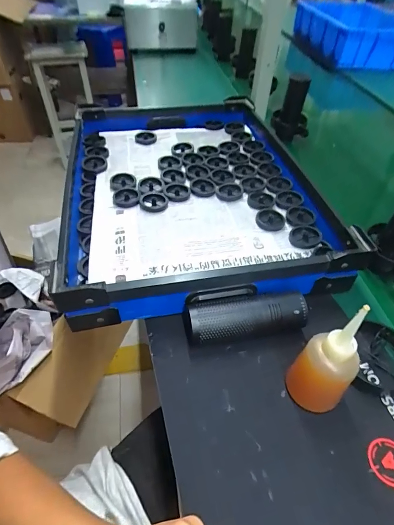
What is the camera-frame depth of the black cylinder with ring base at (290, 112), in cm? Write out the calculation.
Opposite edges: (292, 74), (288, 142)
Physical size across the view ≈ 18.2 cm
Size in the image = √((292 − 288)² + (142 − 74)²) = 68 px
Focal length ≈ 330 px
Depth = focal length × physical size / size in the image = 330 × 18.2 / 68 = 88.3 cm
